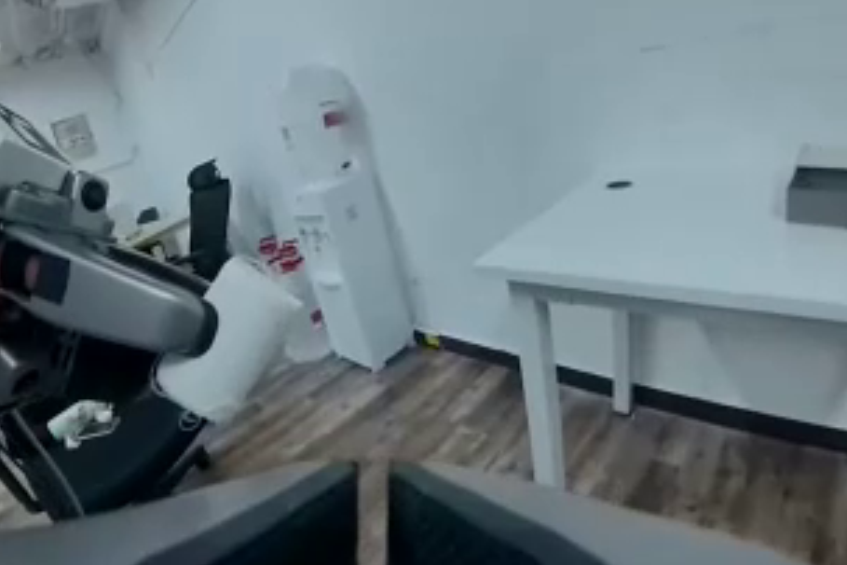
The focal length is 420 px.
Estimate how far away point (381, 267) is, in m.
1.81
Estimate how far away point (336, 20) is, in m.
1.52
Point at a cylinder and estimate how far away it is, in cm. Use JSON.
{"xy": [227, 337], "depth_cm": 17.1}
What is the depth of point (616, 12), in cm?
85.2
